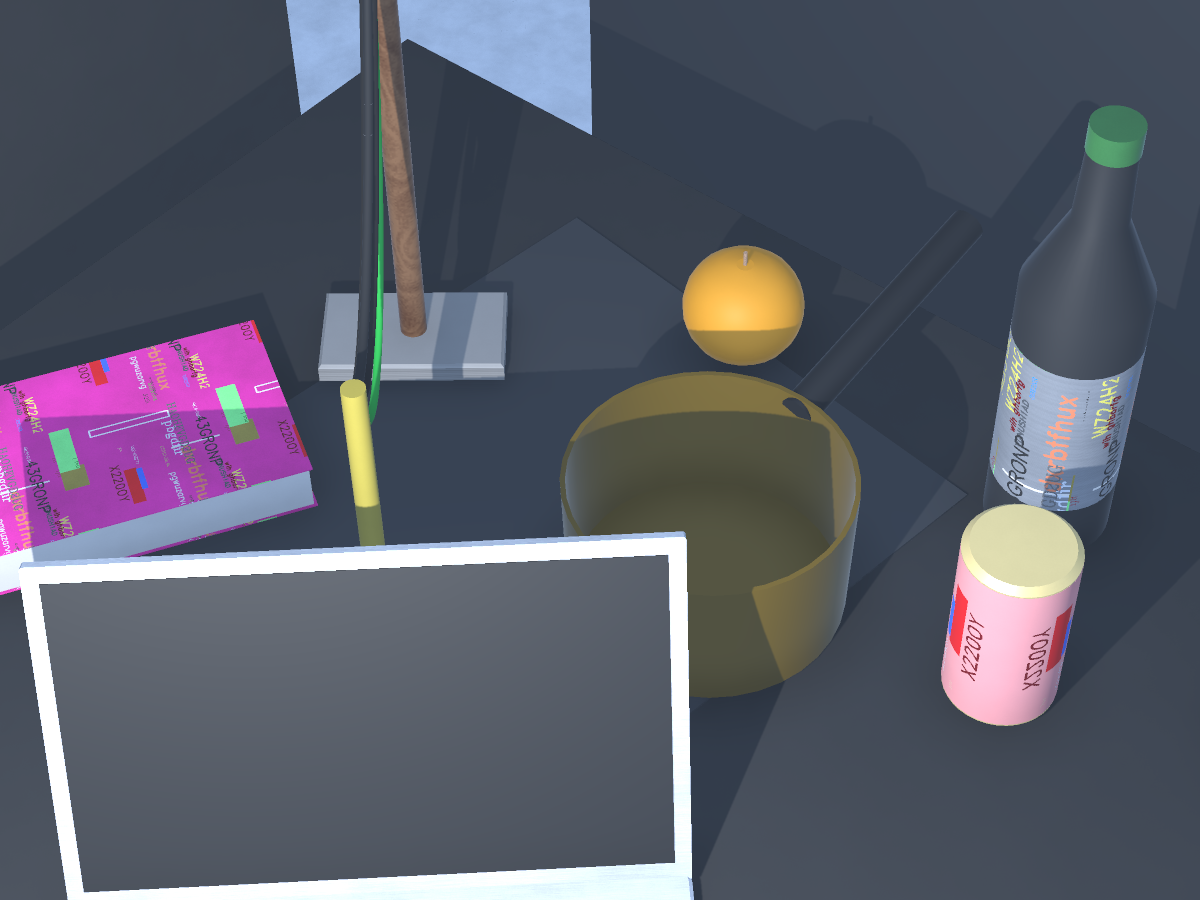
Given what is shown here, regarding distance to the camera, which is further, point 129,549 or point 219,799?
point 129,549

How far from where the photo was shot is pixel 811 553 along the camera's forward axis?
1.427 metres

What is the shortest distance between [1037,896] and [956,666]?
5.34 inches

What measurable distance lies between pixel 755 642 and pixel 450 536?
0.220 metres

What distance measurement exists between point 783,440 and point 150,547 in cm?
38.6

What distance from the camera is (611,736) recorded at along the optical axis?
1.230 m

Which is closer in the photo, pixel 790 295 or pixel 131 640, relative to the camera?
pixel 131 640

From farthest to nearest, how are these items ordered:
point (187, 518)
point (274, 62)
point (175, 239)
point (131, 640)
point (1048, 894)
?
point (274, 62) → point (175, 239) → point (187, 518) → point (1048, 894) → point (131, 640)

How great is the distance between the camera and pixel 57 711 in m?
1.210

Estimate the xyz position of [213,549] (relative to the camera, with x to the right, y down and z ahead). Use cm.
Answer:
(-23.3, 6.0, 144.0)

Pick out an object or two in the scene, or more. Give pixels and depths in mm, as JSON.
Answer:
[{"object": "pot", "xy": [747, 489], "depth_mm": 1463}, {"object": "bottle", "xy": [1077, 342], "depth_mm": 1302}]

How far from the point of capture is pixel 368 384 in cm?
123.0

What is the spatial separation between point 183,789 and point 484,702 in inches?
6.43

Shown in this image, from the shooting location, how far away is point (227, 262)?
1.615 meters

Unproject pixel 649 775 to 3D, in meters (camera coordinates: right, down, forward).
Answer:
(0.026, 0.169, 1.241)

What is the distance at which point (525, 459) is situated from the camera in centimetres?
148.7

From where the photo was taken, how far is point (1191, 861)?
50.60 inches

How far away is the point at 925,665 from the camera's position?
54.20 inches
